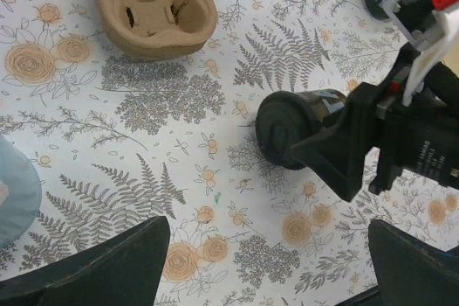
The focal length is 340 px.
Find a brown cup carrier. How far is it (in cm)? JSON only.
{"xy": [160, 16], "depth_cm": 35.8}
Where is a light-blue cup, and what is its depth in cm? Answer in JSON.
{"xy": [20, 183], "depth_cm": 26.0}
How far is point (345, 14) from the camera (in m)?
0.51
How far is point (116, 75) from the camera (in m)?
0.35
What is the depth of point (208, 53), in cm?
40.4
